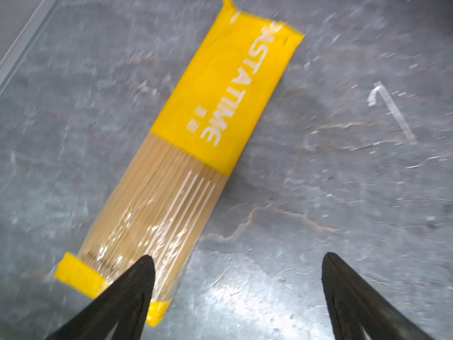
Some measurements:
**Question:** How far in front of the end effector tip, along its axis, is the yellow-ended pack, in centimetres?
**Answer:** 5.7 cm

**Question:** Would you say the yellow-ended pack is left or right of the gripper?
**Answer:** Left

